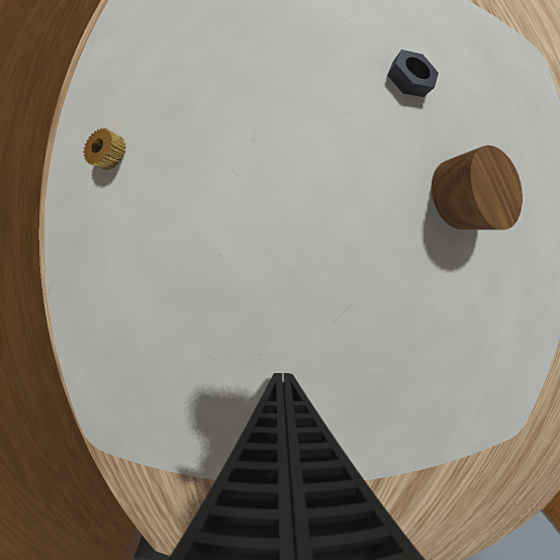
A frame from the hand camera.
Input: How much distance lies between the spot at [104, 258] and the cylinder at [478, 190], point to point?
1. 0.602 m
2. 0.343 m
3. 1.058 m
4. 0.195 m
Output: 4.
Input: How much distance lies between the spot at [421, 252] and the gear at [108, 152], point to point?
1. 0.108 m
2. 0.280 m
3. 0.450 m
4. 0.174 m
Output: 4.
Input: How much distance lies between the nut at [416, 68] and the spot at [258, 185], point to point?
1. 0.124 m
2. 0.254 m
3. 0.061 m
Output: 1.
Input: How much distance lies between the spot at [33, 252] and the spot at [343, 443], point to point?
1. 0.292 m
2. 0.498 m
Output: 2.
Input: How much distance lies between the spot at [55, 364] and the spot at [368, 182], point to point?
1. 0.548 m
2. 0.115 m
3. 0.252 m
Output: 1.
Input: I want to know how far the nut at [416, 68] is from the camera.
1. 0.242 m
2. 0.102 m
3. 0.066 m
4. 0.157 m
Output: 2.
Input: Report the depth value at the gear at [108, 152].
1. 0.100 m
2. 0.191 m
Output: 1.
